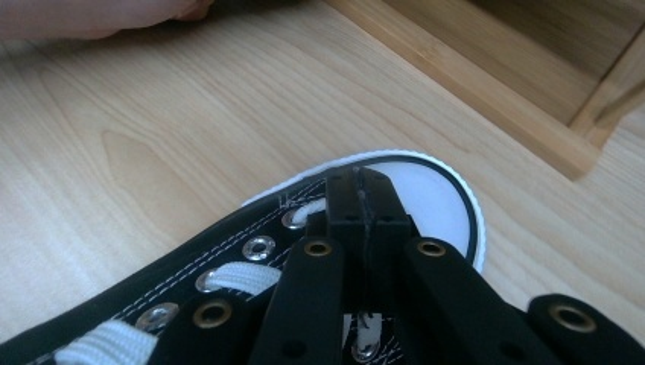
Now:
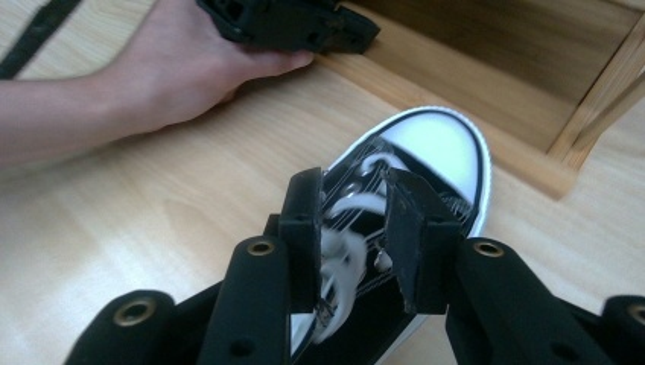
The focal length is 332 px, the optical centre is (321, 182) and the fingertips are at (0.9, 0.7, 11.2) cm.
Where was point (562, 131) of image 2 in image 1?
[584, 105]
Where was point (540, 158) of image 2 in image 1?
[562, 131]
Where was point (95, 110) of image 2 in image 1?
out of view
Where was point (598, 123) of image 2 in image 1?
[624, 103]
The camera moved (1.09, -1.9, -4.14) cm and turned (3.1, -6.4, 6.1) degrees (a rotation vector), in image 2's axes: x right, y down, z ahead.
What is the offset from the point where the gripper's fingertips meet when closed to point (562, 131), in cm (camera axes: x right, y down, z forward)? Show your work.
In image 1: (584, 105)
Lens distortion: small
Without the rotation = (584, 105) rotated by (-3.1, 6.4, -6.1) degrees = (636, 85)
Parallax in x = 636 − 562 = 74 px
Pixels from centre = 636 − 321 = 315 px
Depth = (focal length × move right − pixels from centre × move ahead) ÷ parallax = (332 × 1.09 − 315 × (-4.14)) ÷ 74 = (361.88 − (-1304.1)) ÷ 74 = 1665.98 ÷ 74 = 22.5 cm
Right of the camera = (x − centre x) × depth ÷ focal length = (562 − 321) × 22.5 ÷ 332 = 16.3 cm
Down from the camera = (y − centre y) × depth ÷ focal length = (131 − 182) × 22.5 ÷ 332 = -3.5 cm
From the fingertips = (right, down, depth) − fingertips = (16.3, -3.5, 22.5) − (0.9, 0.7, 11.2) = (15.4, -4.2, 11.3) cm
Between the fingers? no
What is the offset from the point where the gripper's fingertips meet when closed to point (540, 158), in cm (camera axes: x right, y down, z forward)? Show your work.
In image 1: (562, 131)
Lens distortion: small
Without the rotation = (562, 131) rotated by (-3.1, 6.4, -6.1) degrees = (614, 116)
Parallax in x = 614 − 540 = 74 px
Pixels from centre = 614 − 321 = 293 px
Depth = (focal length × move right − pixels from centre × move ahead) ÷ parallax = (332 × 1.09 − 293 × (-4.14)) ÷ 74 = (361.88 − (-1213.02)) ÷ 74 = 1574.9 ÷ 74 = 21.3 cm
Right of the camera = (x − centre x) × depth ÷ focal length = (540 − 321) × 21.3 ÷ 332 = 14.1 cm
Down from the camera = (y − centre y) × depth ÷ focal length = (158 − 182) × 21.3 ÷ 332 = -1.5 cm
From the fingertips = (right, down, depth) − fingertips = (14.1, -1.5, 21.3) − (0.9, 0.7, 11.2) = (13.2, -2.2, 10.1) cm
Between the fingers? no
